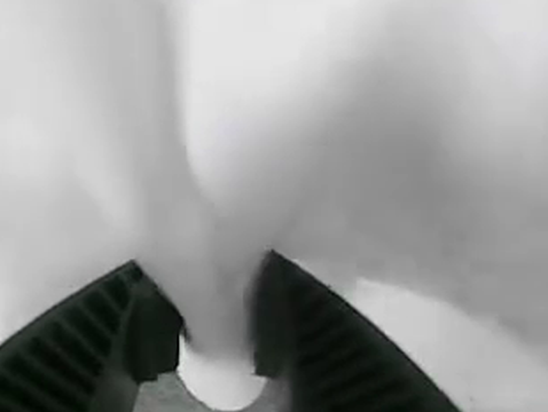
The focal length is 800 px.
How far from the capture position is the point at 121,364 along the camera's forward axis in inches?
4.35

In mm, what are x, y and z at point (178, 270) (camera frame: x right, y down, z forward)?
(-16, 11, 134)

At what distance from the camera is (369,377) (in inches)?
4.04

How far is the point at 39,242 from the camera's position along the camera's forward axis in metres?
0.14

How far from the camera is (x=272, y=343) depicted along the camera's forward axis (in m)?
0.12

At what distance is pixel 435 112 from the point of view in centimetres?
10.9

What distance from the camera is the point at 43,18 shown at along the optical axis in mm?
110

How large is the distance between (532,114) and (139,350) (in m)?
0.07

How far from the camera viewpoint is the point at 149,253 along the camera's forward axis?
13.3 cm

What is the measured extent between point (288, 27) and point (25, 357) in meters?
0.05

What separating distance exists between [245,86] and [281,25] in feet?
0.04

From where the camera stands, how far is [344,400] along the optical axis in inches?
3.91

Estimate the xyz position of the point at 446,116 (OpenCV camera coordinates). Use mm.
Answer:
(23, -12, 109)

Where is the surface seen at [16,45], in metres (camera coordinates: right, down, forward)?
(-0.038, -0.023, 0.114)

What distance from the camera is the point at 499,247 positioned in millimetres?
125
